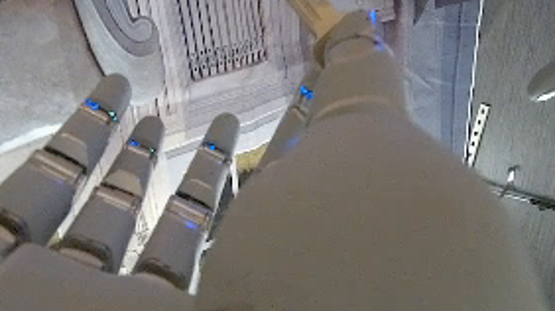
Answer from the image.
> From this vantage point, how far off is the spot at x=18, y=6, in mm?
451 millimeters
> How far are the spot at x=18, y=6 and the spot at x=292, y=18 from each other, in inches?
15.5 inches
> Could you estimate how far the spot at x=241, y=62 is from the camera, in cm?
65.0 centimeters
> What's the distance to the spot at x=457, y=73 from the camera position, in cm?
99.7 centimeters
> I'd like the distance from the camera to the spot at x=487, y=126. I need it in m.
1.948 meters
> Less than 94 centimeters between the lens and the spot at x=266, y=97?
yes
